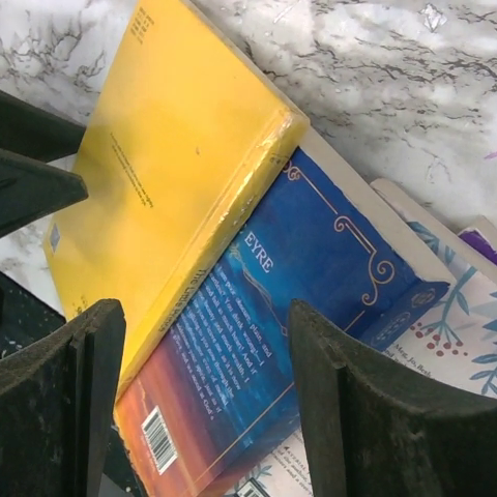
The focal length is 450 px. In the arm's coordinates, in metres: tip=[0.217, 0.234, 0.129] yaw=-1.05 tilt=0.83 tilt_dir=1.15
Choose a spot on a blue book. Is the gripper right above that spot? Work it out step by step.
Blue book: pixel (325, 249)
Where the gripper would land: (275, 271)
Gap right in the image ≈ 0.024 m
Gap up in the image ≈ 0.014 m
Image right, in the arm's axes = (cos(yaw), sin(yaw)) = (cos(-1.05), sin(-1.05)) = (0.498, -0.867)
Image up, in the arm's axes = (-sin(yaw), cos(yaw)) = (0.867, 0.498)
Move = gap right * image right + gap up * image up = 0.024 * (0.498, -0.867) + 0.014 * (0.867, 0.498) = (0.024, -0.014) m
New position = tip + move = (0.217, 0.234) + (0.024, -0.014) = (0.241, 0.220) m
Length of the move = sqrt(0.024^2 + (-0.014)^2) = 0.028 m
Lined up (within 0.02 m)? 0.028 >= 0.02, so no
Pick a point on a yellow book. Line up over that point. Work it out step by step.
Yellow book: pixel (194, 135)
Where the gripper would land: (275, 271)
Gap right in the image ≈ -0.049 m
Gap up in the image ≈ 0.058 m
Image right, in the arm's axes = (cos(yaw), sin(yaw)) = (cos(-1.05), sin(-1.05)) = (0.498, -0.867)
Image up, in the arm's axes = (-sin(yaw), cos(yaw)) = (0.867, 0.498)
Move = gap right * image right + gap up * image up = -0.049 * (0.498, -0.867) + 0.058 * (0.867, 0.498) = (0.026, 0.071) m
New position = tip + move = (0.217, 0.234) + (0.026, 0.071) = (0.243, 0.305) m
Length of the move = sqrt(0.026^2 + 0.071^2) = 0.076 m
Lined up already (within 0.02 m)? 0.076 >= 0.02, so no
